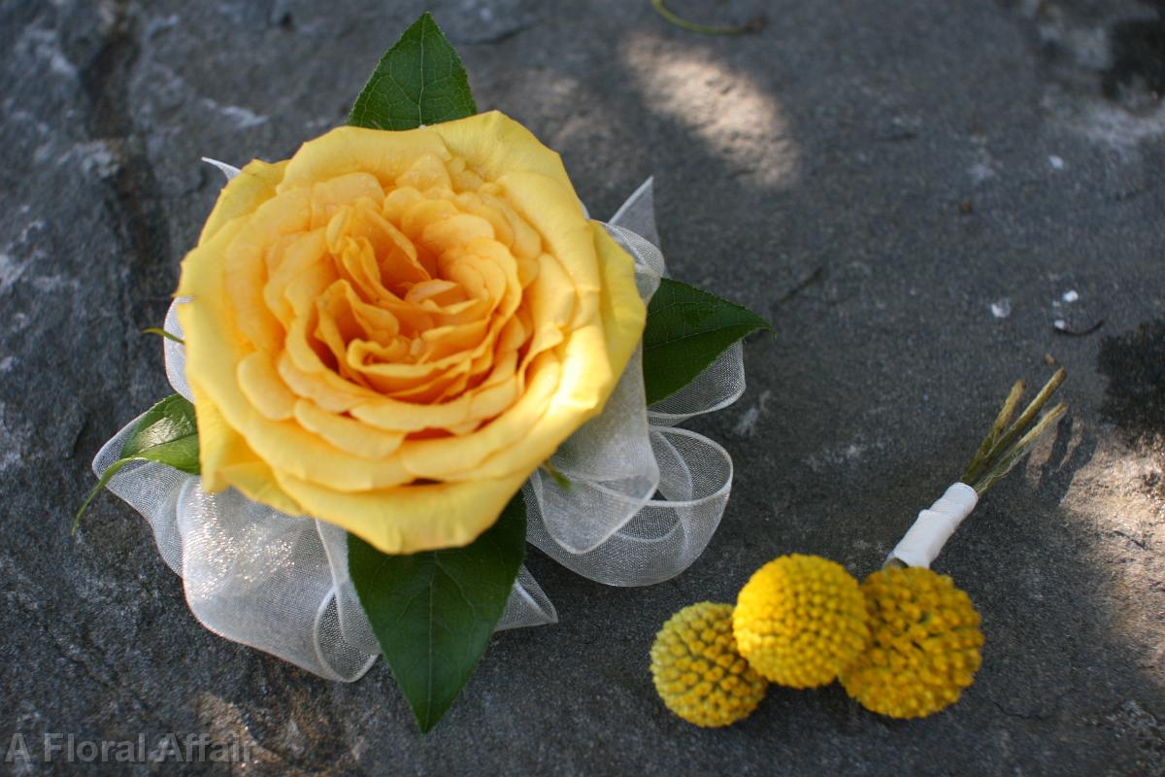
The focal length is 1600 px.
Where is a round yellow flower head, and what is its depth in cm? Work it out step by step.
Location: (402, 326)
Endpoints: (199, 424), (605, 232)
Apparent size = √((605 − 199)² + (424 − 232)²) = 449 px
Actual size ≈ 7.6 cm
Depth = focal length × actual size ÷ apparent size = 1600 × 7.6 ÷ 449 = 27.1 cm
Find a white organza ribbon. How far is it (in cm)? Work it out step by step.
Location: (573, 522)
Endpoints: (182, 578), (717, 448)
Apparent size = √((717 − 182)² + (578 − 448)²) = 551 px
Actual size ≈ 10.7 cm
Depth = focal length × actual size ÷ apparent size = 1600 × 10.7 ÷ 551 = 31.1 cm
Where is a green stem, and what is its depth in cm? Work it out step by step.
Location: (1013, 431)
Endpoints: (966, 483), (1061, 367)
Apparent size = √((1061 − 966)² + (483 − 367)²) = 150 px
Actual size ≈ 3.1 cm
Depth = focal length × actual size ÷ apparent size = 1600 × 3.1 ÷ 150 = 33.1 cm
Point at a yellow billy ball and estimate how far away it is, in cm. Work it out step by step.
Location: (915, 644)
Endpoints: (897, 717), (933, 572)
Apparent size = √((933 − 897)² + (717 − 572)²) = 149 px
Actual size ≈ 2.6 cm
Depth = focal length × actual size ÷ apparent size = 1600 × 2.6 ÷ 149 = 27.9 cm
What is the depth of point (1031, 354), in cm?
36.1
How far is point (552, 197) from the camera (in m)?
0.285
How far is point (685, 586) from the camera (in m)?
0.325
